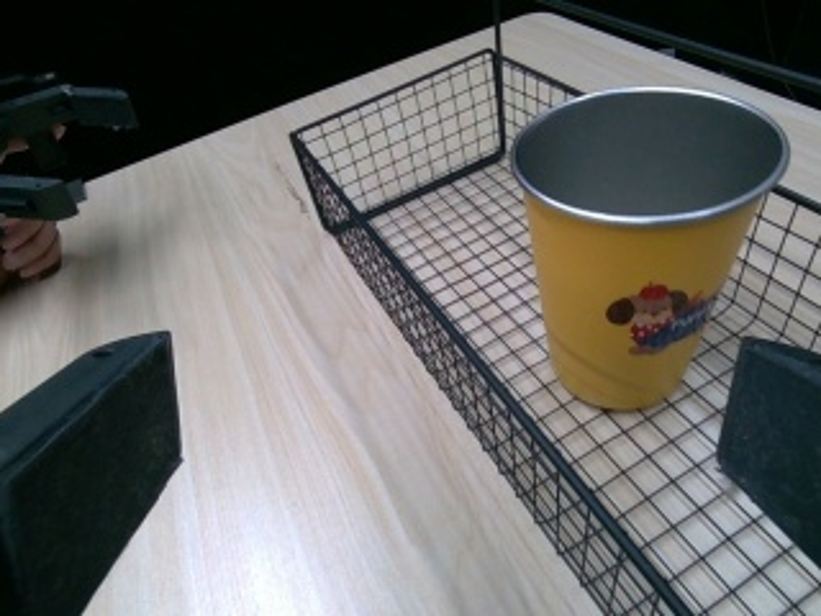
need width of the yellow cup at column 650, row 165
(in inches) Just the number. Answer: 3.0
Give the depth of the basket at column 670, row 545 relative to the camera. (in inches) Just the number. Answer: 8.0
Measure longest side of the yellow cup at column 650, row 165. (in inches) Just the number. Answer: 4.5
